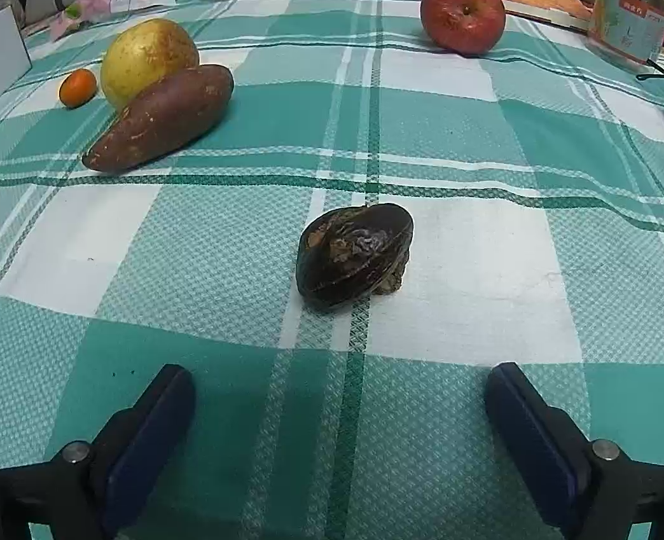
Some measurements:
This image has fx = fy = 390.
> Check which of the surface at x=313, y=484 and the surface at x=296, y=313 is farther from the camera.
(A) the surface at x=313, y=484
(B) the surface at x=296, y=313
(B) the surface at x=296, y=313
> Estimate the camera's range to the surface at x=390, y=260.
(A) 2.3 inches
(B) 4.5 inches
(B) 4.5 inches
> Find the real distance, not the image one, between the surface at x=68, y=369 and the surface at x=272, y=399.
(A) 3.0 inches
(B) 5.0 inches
(A) 3.0 inches
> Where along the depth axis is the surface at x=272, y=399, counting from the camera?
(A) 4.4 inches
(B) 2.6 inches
(A) 4.4 inches
